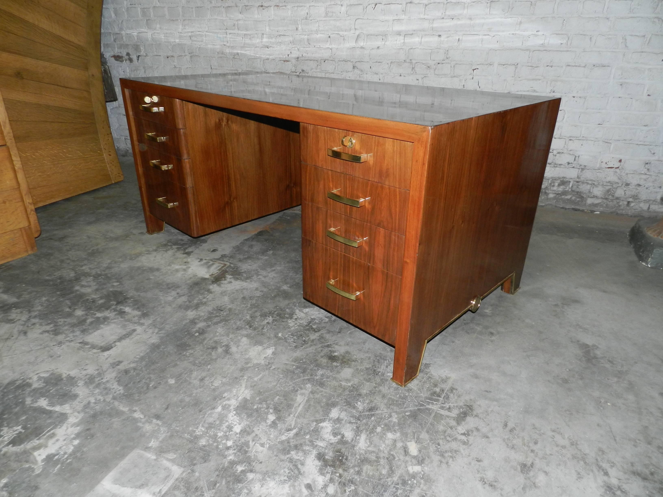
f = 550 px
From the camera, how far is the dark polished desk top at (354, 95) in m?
2.20 m
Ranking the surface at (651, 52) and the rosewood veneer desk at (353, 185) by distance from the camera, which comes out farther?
The surface at (651, 52)
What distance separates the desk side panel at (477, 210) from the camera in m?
1.90 m
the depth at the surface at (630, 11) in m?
3.04 m
